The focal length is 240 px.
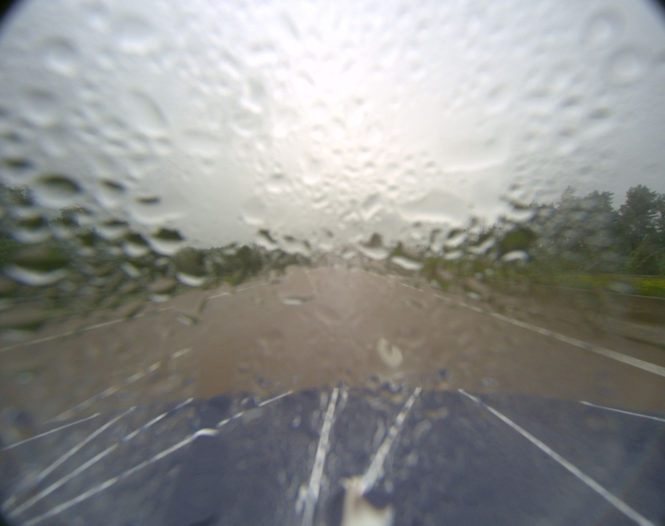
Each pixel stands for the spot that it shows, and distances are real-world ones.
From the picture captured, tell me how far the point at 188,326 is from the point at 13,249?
42.7 metres

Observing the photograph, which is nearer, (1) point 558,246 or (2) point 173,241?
(2) point 173,241

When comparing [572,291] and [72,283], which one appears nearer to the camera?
[572,291]

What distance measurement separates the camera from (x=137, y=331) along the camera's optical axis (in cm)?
670

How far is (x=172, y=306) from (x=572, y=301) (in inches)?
545

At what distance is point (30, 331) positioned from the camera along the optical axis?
731 centimetres

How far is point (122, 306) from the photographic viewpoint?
1109 centimetres

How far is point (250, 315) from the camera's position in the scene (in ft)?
27.4

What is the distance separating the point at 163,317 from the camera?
333 inches

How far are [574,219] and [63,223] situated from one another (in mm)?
141214

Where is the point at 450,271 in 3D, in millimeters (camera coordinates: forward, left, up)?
(13563, -6629, -520)

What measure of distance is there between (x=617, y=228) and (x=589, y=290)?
64.9 metres

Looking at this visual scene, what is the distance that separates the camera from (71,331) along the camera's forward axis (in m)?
7.05

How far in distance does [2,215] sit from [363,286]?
83.8 meters

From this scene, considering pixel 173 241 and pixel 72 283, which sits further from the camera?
pixel 173 241

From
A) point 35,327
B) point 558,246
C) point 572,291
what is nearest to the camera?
point 572,291

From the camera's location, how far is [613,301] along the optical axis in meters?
4.83

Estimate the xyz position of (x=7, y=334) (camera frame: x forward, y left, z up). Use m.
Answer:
(7.10, 9.29, -2.04)

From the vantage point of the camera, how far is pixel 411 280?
18495 millimetres

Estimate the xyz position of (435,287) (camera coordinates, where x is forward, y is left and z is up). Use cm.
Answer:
(1362, -582, -140)

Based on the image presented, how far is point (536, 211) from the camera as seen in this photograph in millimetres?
70406

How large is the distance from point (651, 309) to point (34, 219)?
93257 mm

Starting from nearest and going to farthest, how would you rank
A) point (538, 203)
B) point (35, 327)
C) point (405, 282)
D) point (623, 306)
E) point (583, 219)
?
point (623, 306), point (35, 327), point (405, 282), point (583, 219), point (538, 203)
